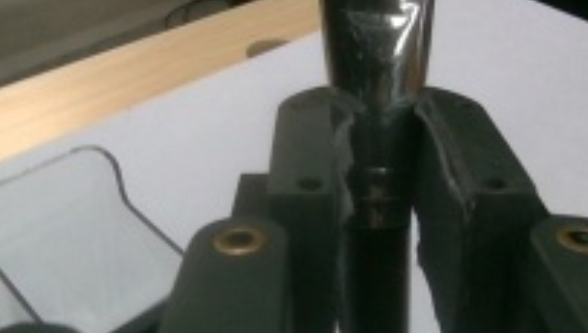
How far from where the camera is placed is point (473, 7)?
0.565 m

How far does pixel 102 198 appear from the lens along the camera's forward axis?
215mm

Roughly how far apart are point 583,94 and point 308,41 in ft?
0.700

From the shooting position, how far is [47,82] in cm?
45.3

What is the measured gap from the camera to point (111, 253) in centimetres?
21.9

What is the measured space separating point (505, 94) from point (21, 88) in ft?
1.137

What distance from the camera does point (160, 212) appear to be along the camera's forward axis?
33.3 cm

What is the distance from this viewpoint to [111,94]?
44.9 cm

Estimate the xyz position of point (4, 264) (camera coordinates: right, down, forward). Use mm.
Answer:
(-92, 31, 207)

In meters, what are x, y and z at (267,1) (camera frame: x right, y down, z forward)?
(-0.024, -0.156, 0.583)

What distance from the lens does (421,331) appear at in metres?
0.291

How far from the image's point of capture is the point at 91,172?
0.699 feet

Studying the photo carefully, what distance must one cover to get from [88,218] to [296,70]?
10.20 inches

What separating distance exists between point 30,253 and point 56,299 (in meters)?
0.021

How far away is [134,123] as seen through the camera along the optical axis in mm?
391

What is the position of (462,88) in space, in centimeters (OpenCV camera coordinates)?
(12.3, -5.8, 45.4)
